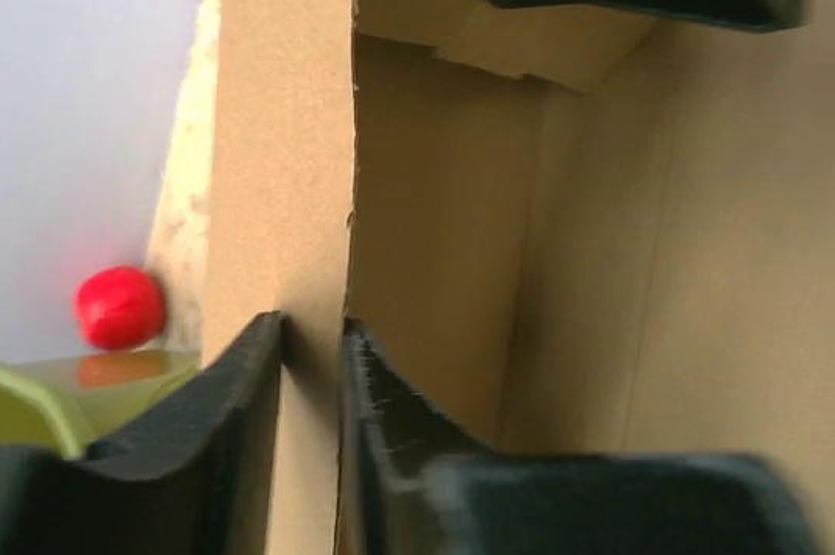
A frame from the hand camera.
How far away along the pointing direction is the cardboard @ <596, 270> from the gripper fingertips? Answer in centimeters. About 7.2 cm.
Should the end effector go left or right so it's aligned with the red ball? From what I can see, left.
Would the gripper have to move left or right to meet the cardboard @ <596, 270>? Right, judging by the image.
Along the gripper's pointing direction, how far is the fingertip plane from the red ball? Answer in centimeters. I'd say 22.0 cm.
